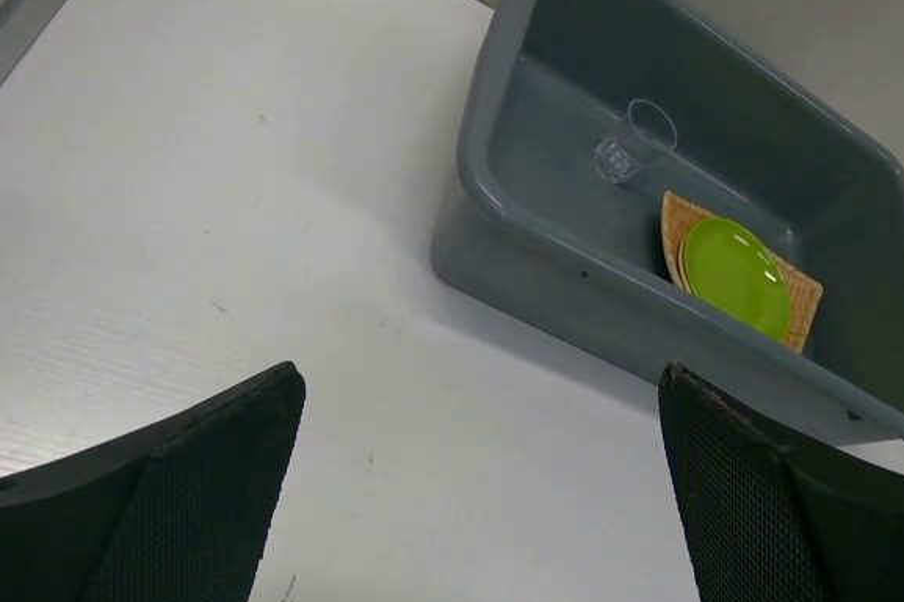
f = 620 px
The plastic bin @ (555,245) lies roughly 25.0 cm from the fingertips.
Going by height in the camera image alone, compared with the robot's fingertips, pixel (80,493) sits lower.
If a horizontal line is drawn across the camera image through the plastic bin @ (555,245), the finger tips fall below it.
